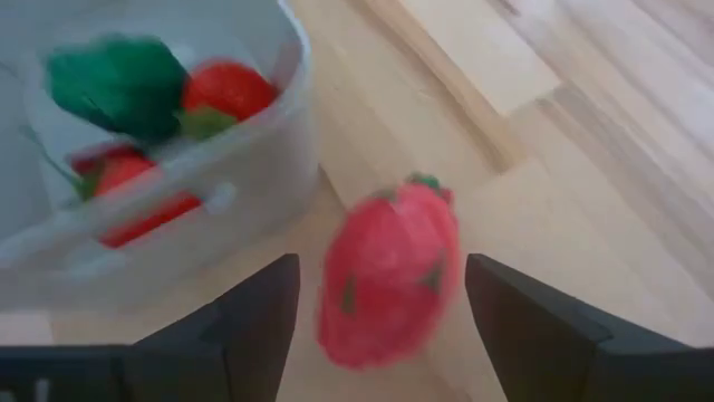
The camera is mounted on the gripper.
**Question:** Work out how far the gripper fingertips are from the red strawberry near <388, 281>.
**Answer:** 0.005 meters

